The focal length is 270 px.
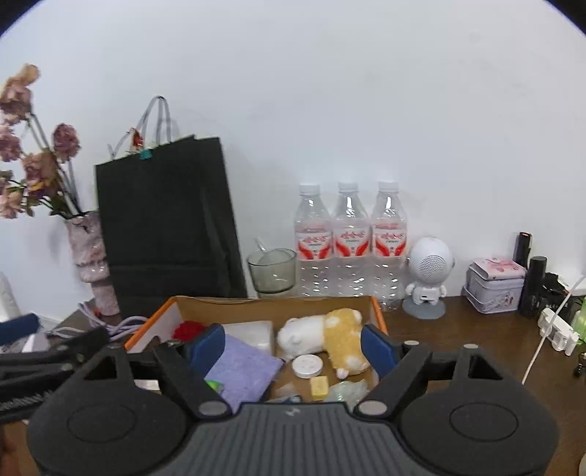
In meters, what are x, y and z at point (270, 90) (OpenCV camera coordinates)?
(-0.042, -0.293, 0.391)

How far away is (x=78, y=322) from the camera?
0.479m

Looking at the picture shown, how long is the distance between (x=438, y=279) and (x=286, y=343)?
0.265 m

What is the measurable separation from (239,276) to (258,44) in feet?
1.416

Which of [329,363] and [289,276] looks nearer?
[329,363]

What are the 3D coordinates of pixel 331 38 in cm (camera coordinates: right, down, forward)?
(6.0, -38.0, 33.9)

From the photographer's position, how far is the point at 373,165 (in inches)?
16.36

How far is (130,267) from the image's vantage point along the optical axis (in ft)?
1.418

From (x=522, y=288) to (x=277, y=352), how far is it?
0.454 meters

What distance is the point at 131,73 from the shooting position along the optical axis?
1.293 feet

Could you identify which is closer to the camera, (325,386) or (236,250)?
(325,386)

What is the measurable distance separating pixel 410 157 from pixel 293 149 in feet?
0.644

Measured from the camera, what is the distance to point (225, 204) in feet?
1.446

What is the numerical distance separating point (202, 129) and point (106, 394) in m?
0.487

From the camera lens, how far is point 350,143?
40.8 cm

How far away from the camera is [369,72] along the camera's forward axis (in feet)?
1.163

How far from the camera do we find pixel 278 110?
403 millimetres

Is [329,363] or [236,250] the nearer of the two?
[329,363]

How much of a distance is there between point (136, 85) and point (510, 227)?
2.657ft

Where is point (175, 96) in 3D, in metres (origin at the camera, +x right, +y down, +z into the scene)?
(-0.229, -0.320, 0.411)

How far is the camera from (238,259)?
48.8 cm

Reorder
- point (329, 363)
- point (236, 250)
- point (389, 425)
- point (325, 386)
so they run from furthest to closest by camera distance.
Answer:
point (236, 250), point (329, 363), point (325, 386), point (389, 425)

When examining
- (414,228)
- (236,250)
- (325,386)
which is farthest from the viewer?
(236,250)
